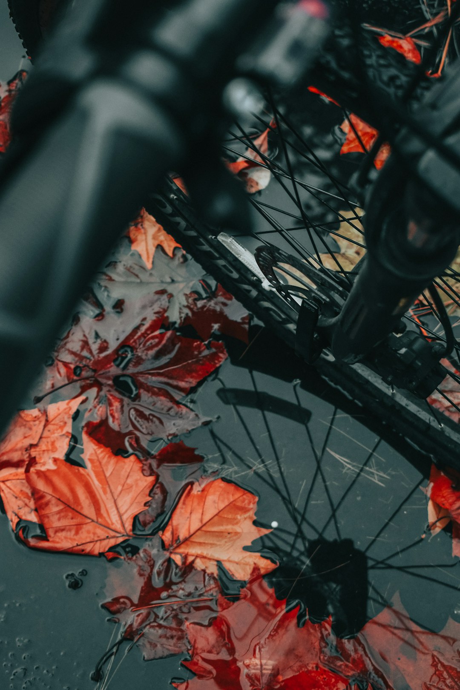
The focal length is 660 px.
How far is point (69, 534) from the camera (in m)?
0.559
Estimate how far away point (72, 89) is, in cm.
26.9
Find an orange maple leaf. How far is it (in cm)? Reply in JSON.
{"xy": [88, 500], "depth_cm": 56.1}
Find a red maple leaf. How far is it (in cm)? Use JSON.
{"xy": [135, 371], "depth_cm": 61.2}
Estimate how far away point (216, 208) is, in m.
0.292
